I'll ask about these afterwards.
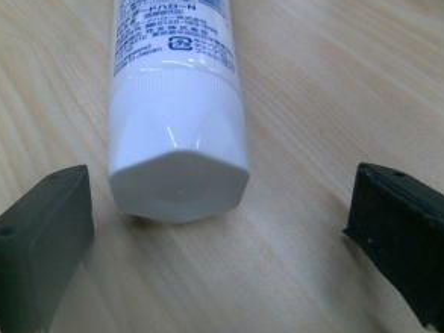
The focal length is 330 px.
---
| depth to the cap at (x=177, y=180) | 3.2 in |
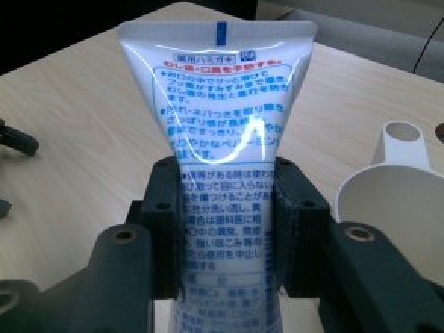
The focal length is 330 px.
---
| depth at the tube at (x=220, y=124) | 3.7 in |
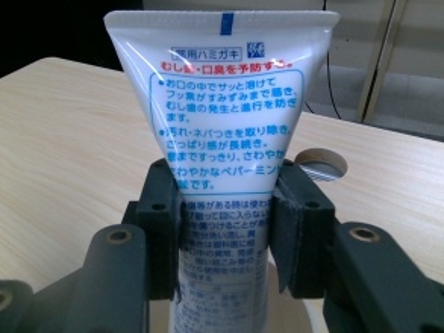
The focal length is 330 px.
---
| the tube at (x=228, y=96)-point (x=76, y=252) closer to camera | The tube at (x=228, y=96) |
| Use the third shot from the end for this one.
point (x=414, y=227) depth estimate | 2.8 in |
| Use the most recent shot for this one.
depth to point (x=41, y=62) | 22.7 in |
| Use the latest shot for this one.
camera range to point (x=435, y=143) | 13.6 in |
